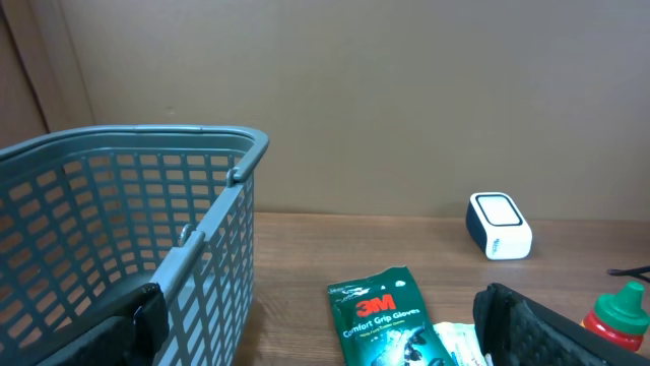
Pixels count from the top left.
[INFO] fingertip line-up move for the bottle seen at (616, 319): right 28.4 centimeters / down 18.6 centimeters
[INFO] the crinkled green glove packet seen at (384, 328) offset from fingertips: right 8.0 centimeters / down 30.2 centimeters / forward 24.4 centimeters
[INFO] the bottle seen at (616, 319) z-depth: 31.8 centimeters
